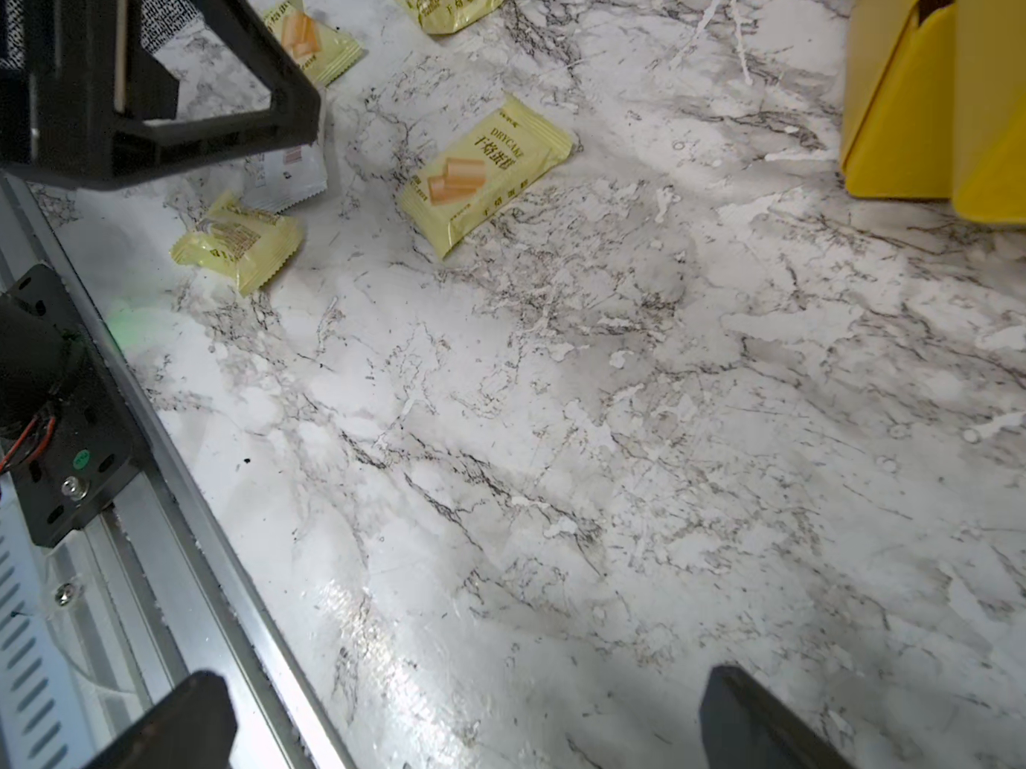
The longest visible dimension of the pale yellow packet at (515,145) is 86 mm.
